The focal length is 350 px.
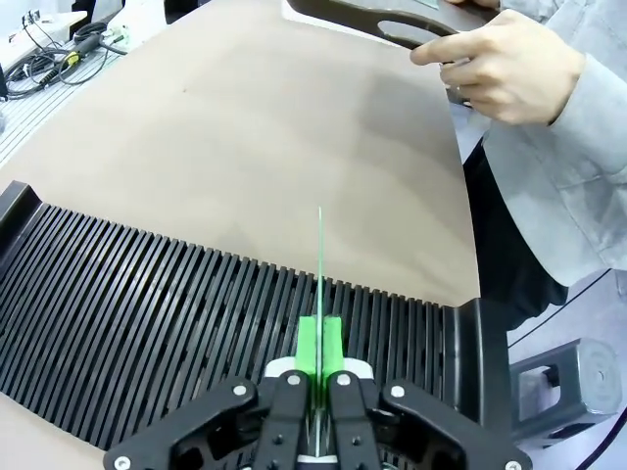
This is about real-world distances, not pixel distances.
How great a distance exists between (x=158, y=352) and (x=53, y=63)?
1.022m

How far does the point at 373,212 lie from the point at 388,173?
73mm

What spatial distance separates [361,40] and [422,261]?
22.68 inches

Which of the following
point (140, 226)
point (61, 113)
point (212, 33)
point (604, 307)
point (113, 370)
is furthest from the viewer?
point (604, 307)

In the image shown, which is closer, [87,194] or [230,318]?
[230,318]

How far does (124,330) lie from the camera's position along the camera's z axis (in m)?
0.230

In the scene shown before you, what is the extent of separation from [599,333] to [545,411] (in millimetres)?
952

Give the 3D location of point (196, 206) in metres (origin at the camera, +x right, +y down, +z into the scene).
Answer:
(-0.116, -0.038, 0.336)

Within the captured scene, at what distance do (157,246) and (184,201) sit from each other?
0.246ft

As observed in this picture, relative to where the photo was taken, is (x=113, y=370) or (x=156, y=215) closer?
(x=113, y=370)

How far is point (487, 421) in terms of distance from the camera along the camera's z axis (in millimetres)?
208

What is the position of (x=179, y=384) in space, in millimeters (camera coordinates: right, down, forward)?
(-91, 97, 217)

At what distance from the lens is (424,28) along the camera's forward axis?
0.783 feet

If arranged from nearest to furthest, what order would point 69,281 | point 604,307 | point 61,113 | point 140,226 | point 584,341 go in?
point 69,281 → point 140,226 → point 61,113 → point 584,341 → point 604,307

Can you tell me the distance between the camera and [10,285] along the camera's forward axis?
224 millimetres

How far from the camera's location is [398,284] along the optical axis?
1.051 ft

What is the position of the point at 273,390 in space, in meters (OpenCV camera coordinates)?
(-0.012, 0.046, 0.103)

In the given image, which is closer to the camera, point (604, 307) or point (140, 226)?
point (140, 226)

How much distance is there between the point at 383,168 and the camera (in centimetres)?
41.6

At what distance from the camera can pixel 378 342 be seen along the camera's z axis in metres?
0.261

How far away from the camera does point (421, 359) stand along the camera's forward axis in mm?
257

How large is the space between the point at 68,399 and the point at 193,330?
11.3cm

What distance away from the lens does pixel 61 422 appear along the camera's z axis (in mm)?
179
